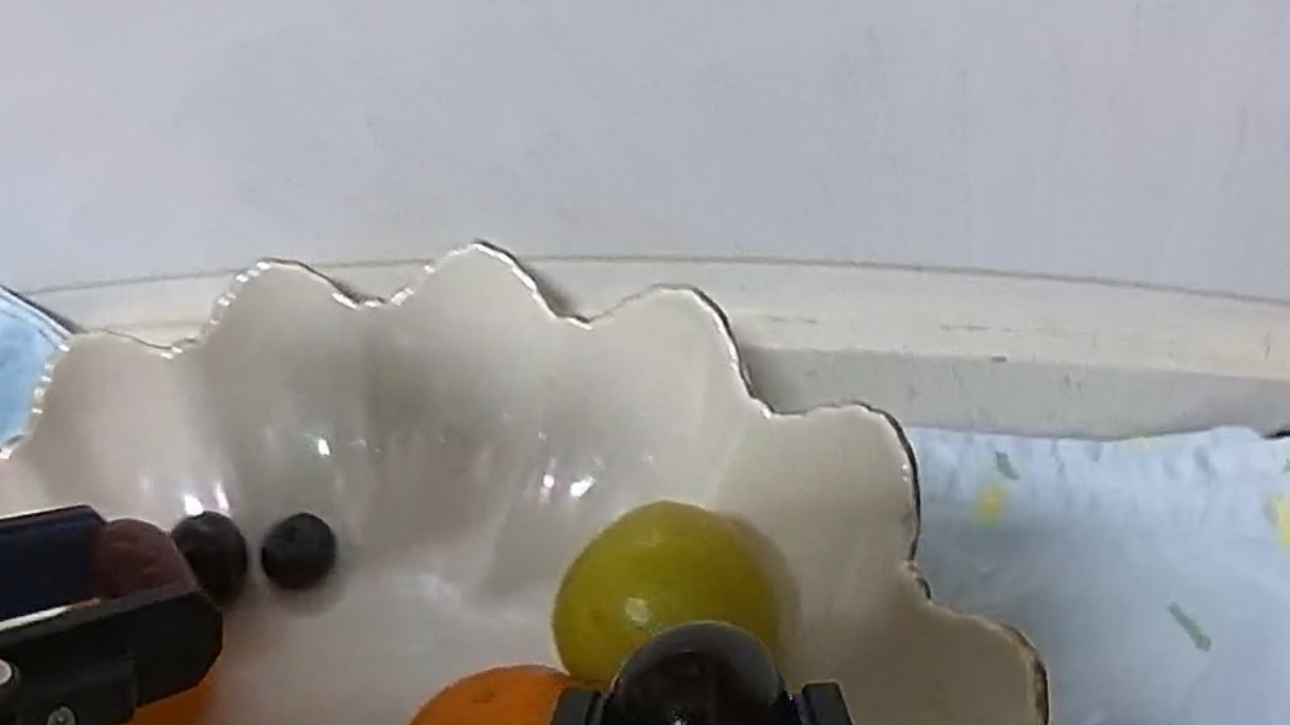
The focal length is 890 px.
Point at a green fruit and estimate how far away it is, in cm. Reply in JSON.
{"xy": [672, 562], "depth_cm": 17.8}
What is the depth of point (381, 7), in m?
0.191
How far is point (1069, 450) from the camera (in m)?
0.261
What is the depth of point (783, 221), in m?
0.237
